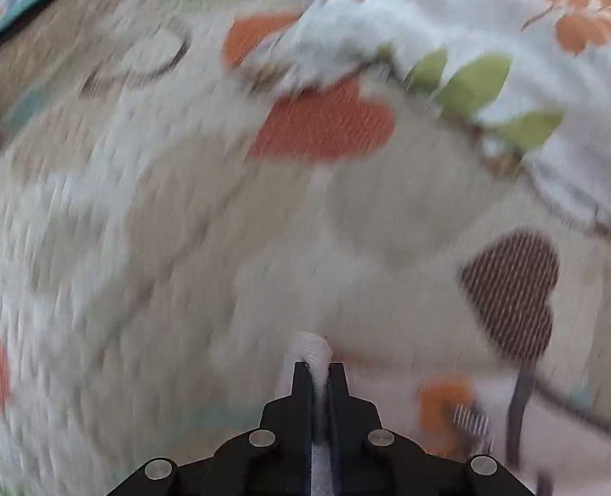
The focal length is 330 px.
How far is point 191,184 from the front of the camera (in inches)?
7.53

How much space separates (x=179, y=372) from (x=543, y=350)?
20.0 cm

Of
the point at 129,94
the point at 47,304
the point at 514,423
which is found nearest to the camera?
the point at 514,423

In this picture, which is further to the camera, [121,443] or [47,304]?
[47,304]

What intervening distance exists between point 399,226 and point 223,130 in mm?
127

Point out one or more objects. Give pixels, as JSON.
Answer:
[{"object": "small pale pink garment", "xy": [584, 431]}]

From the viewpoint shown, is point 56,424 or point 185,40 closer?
point 56,424

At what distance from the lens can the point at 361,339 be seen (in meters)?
0.158

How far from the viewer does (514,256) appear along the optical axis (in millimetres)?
166

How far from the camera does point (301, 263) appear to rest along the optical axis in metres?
0.173

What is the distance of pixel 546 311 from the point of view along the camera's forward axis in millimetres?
153

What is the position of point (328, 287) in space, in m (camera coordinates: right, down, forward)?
(0.012, 0.020, 0.168)

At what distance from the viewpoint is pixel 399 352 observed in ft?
0.506

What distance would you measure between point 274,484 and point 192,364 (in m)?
0.107

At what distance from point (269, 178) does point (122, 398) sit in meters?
0.150

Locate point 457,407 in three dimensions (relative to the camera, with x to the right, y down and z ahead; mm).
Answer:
(75, 77, 137)

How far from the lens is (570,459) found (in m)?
0.115

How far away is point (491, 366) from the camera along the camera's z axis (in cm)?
14.7
